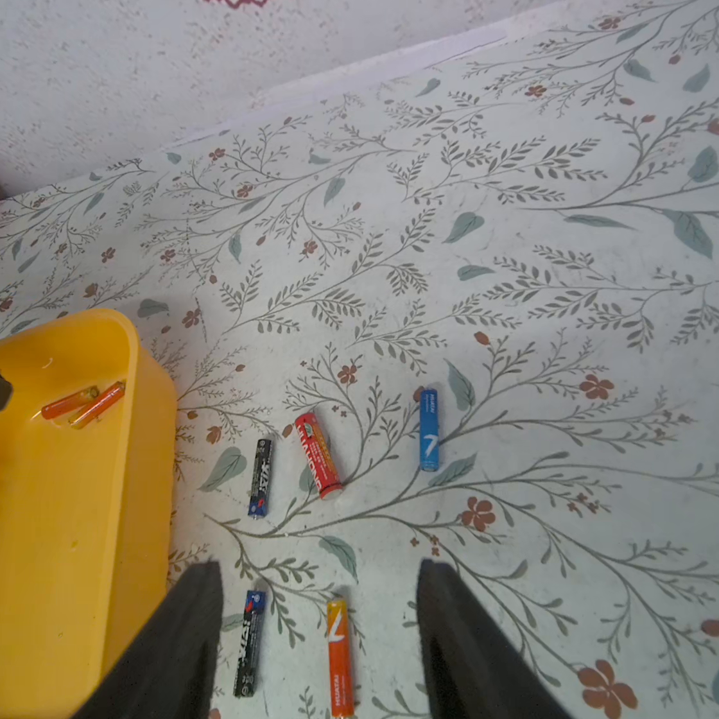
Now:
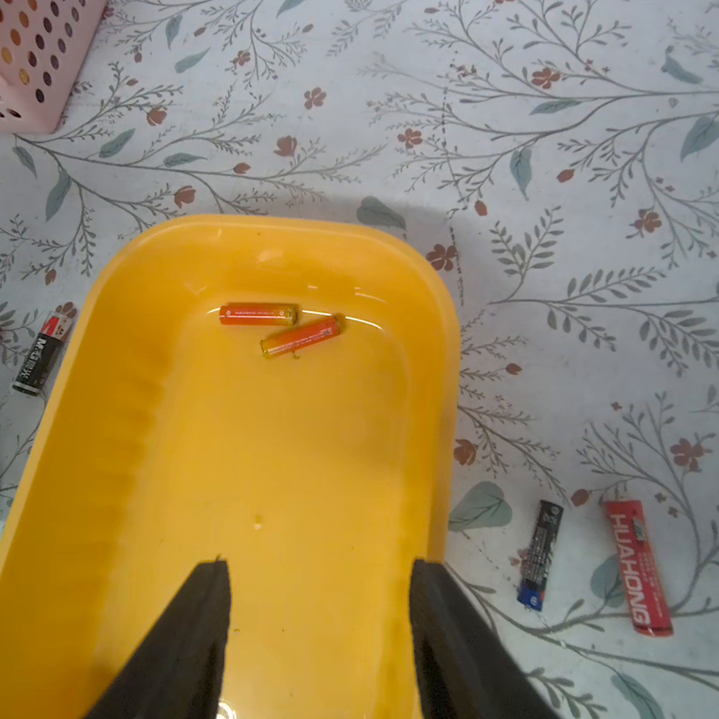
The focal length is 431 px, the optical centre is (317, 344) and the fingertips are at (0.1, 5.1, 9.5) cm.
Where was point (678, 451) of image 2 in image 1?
[342, 375]
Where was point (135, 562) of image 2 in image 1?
out of view
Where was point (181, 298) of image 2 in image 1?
[18, 412]
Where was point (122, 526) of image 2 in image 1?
out of view
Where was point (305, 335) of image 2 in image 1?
[98, 402]
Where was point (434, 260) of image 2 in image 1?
[187, 321]
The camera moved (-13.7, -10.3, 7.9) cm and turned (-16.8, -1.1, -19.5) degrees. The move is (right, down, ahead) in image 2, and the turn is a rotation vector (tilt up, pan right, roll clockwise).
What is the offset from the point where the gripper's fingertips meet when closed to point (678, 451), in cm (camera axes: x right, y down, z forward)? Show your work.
In image 1: (342, 375)
Lens distortion: small
Without the rotation = (342, 375) rotated by (16.8, 1.1, 19.5) degrees = (360, 258)
Disparity in x = 360 - 678 = -318 px
Pixels from centre = 360 - 317 = 43 px
Depth = (focal length · move right - pixels from centre · move ahead) / disparity = (431 · (-13.7) - 43 · 7.9) / (-318) = (-5904.7 - 339.7) / (-318) = -6244.4 / (-318) = 19.6 cm
Right of the camera ≈ 16.4 cm
Down from the camera ≈ 4.5 cm
From the fingertips = (right, down, depth) - fingertips = (16.4, 4.5, 19.6) - (0.1, 5.1, 9.5) = (16.3, -0.6, 10.1) cm
If I closed now, would that point be between the fingertips? no
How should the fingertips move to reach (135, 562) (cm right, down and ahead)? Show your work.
In image 1: out of view, so can't triangulate
Depth ≈ 21.6 cm
Right of the camera ≈ -9.1 cm
Down from the camera ≈ 10.2 cm
From the fingertips = (right, down, depth) - fingertips = (-9.1, 10.2, 21.6) - (0.1, 5.1, 9.5) = (-9.2, 5.1, 12.1) cm
If I closed now, would that point be between the fingertips? no
